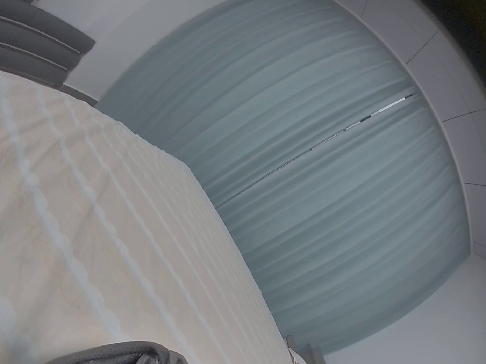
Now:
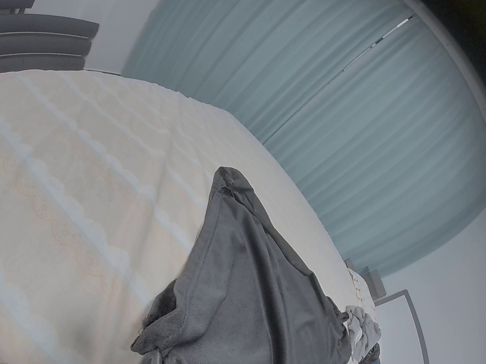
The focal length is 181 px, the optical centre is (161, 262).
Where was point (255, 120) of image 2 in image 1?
[215, 181]
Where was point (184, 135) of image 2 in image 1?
[15, 173]
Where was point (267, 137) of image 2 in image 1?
[224, 201]
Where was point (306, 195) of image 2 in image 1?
[253, 267]
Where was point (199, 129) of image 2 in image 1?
[89, 168]
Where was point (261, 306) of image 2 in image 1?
out of view
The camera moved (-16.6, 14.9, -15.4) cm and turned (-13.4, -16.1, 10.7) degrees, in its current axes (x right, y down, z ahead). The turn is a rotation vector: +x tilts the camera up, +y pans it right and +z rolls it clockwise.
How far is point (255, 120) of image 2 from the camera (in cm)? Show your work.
Match in image 1: (215, 181)
Lens distortion: too large to triangulate
Depth ~ 109.0 cm
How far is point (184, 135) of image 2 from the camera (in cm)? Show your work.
Match in image 1: (15, 173)
Lens distortion: too large to triangulate
Depth ~ 31.0 cm
